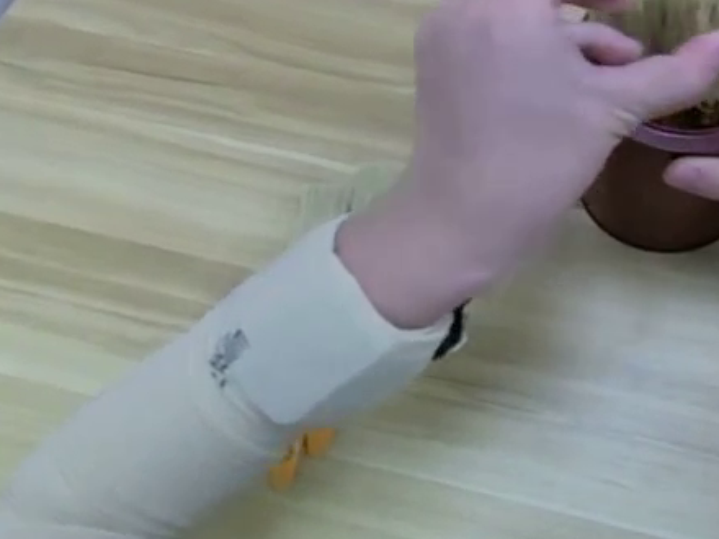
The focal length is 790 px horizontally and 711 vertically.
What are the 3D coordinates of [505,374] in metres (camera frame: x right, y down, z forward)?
(0.075, 0.062, 0.420)

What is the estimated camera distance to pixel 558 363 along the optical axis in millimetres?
414

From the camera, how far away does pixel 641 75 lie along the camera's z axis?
218 mm

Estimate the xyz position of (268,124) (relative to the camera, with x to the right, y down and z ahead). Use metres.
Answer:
(-0.056, -0.100, 0.512)

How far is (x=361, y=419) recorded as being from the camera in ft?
1.41

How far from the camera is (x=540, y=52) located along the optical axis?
209mm

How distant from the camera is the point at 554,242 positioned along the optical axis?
0.44 metres

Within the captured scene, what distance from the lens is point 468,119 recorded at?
0.21 m

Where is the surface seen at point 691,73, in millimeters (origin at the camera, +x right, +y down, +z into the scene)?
(97, -65, 216)

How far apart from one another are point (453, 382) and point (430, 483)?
0.179 feet

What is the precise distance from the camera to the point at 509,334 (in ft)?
1.41

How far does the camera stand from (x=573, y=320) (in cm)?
42.2

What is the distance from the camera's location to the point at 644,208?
0.40 metres

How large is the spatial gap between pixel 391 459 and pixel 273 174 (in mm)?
194
